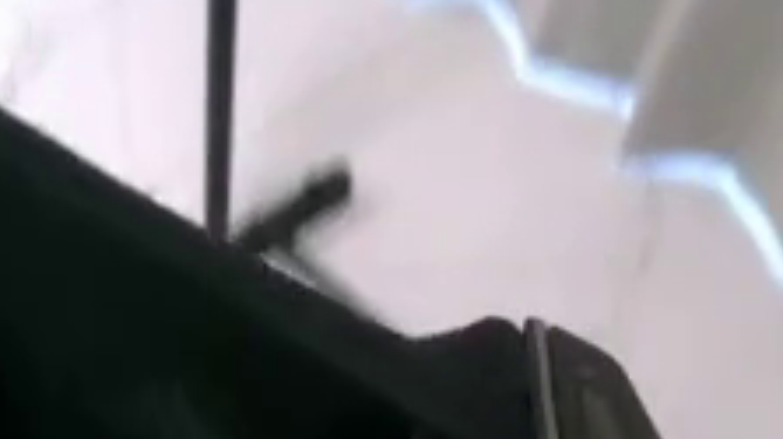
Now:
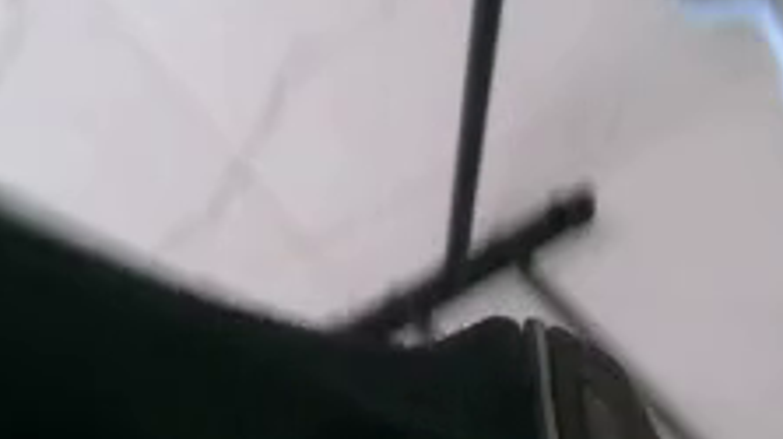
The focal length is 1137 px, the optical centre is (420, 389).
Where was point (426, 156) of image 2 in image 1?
[175, 145]
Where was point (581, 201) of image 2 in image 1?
[337, 177]
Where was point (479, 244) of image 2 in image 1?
[238, 226]
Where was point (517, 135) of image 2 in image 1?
[266, 118]
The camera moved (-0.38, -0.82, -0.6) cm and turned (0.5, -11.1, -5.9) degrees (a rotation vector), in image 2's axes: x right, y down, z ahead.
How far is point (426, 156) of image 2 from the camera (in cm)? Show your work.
In image 1: (175, 145)
Lens distortion: small
Without the rotation = (175, 145) rotated by (-0.5, 11.1, 5.9) degrees = (424, 148)
Disparity in y = 148 - 156 = -8 px, too small to triangulate
Estimated depth ≈ 135.6 cm
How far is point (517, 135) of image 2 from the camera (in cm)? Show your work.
In image 1: (266, 118)
Lens distortion: small
Without the rotation = (266, 118) rotated by (-0.5, 11.1, 5.9) degrees = (515, 127)
Disparity in y = 127 - 135 = -8 px, too small to triangulate
Estimated depth ≈ 137.8 cm
